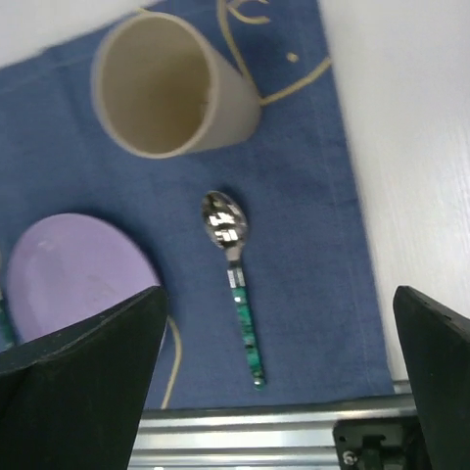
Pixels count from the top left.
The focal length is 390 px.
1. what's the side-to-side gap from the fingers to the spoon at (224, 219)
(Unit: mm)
56 mm left
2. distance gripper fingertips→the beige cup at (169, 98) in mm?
about 229 mm
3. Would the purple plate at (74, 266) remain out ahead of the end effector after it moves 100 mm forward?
yep
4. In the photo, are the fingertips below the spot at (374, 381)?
nope
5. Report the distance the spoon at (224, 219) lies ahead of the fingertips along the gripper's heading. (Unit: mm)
about 164 mm
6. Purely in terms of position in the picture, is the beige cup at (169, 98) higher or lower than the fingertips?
higher
